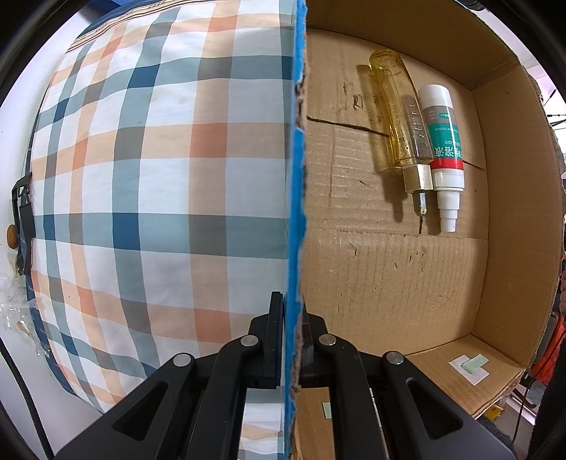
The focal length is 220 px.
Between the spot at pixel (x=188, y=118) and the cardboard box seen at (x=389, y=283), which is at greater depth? cardboard box seen at (x=389, y=283)
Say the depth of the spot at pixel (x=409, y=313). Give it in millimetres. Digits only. 173
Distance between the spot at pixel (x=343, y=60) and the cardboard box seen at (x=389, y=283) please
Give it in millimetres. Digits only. 210
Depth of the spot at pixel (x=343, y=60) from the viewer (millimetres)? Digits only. 146
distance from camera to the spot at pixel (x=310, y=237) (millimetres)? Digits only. 160
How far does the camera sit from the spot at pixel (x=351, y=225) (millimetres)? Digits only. 164
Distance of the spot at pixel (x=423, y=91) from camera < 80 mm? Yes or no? no
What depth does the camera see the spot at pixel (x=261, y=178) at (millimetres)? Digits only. 155
